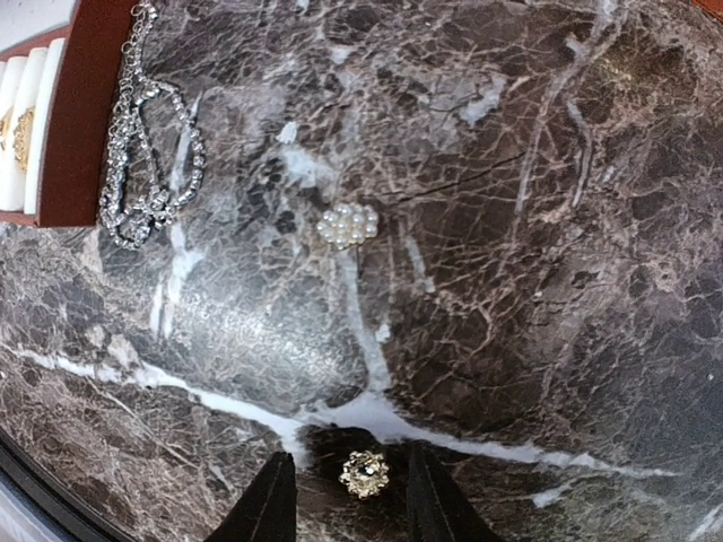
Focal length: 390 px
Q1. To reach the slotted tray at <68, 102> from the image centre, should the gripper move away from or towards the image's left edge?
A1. towards

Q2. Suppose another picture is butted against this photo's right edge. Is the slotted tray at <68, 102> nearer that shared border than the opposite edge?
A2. no

